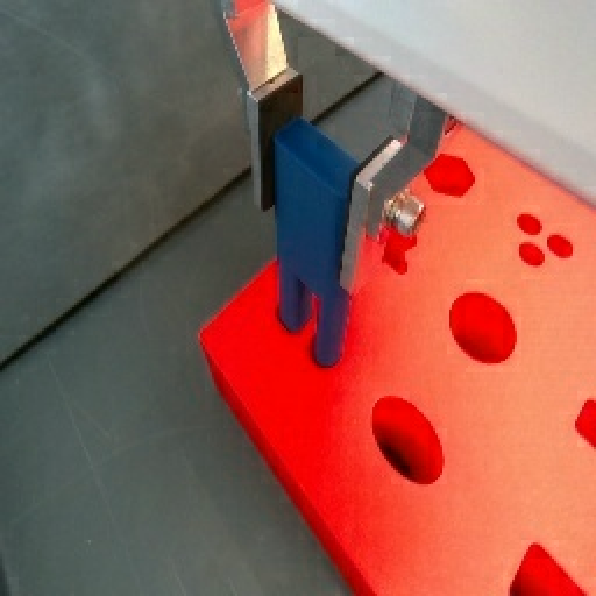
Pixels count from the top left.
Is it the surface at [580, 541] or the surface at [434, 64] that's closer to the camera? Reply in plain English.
The closer one is the surface at [434, 64].
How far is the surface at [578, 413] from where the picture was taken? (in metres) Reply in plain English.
I'd say 0.176 m.
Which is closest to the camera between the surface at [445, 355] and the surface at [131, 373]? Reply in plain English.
The surface at [445, 355], I think.
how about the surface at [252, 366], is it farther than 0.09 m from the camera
Yes.
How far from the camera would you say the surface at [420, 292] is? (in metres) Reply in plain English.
Estimated at 0.211 m.
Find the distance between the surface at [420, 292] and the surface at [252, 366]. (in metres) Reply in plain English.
About 0.101 m.
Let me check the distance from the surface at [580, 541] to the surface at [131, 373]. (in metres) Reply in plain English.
About 0.254 m.
